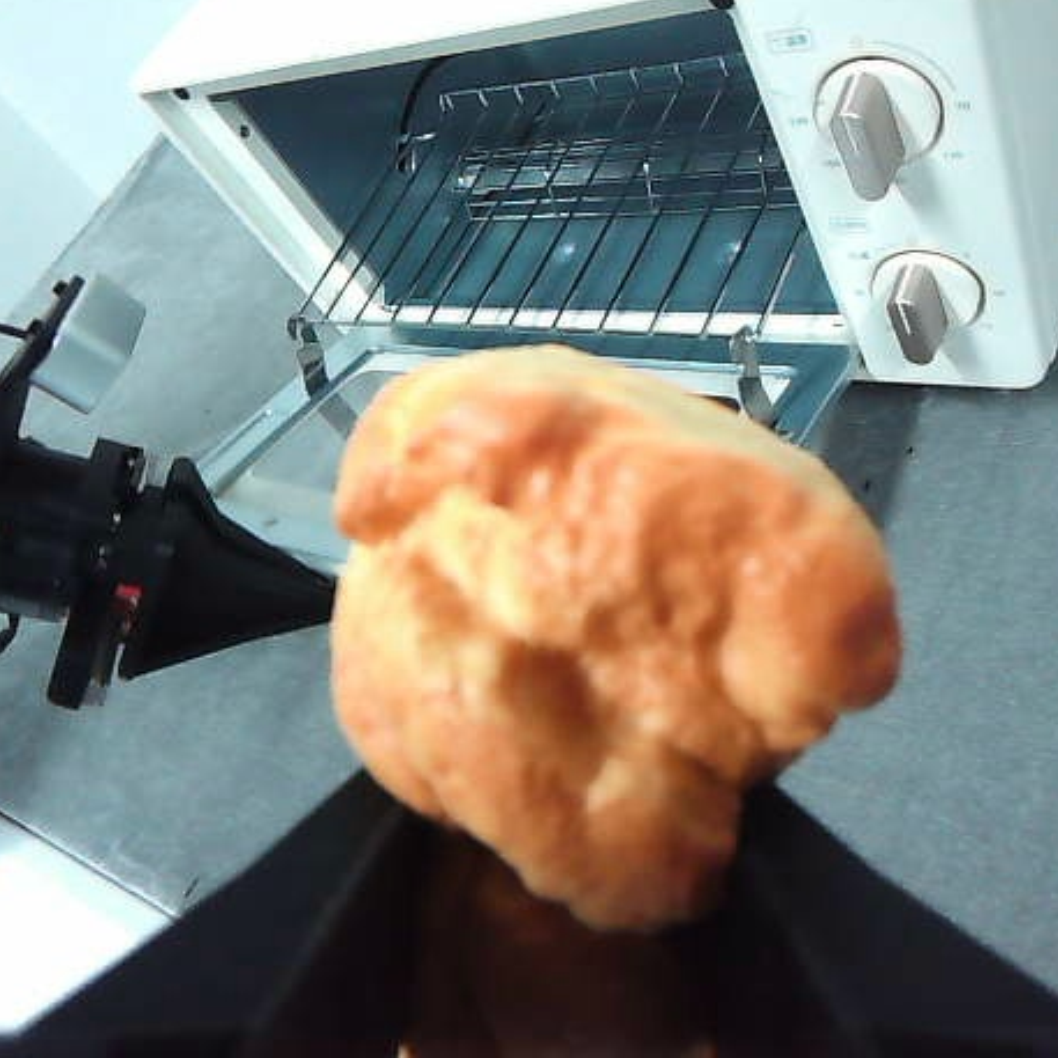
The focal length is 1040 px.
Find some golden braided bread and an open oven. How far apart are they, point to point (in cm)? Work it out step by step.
Golden braided bread: at (603, 616), depth ≈ 8.1 cm
Open oven: at (1019, 179), depth ≈ 31.0 cm
Offset in the image plane ≈ 17.0 cm
Depth offset = 31.0 - 8.1 = 22.9 cm
Straight-line distance = sqrt(offset in the image plane^2 + depth offset^2) = sqrt(17.0^2 + 22.9^2) = 28.5 cm
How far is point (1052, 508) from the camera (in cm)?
37.5
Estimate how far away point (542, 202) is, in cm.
58.3
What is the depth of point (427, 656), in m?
0.081
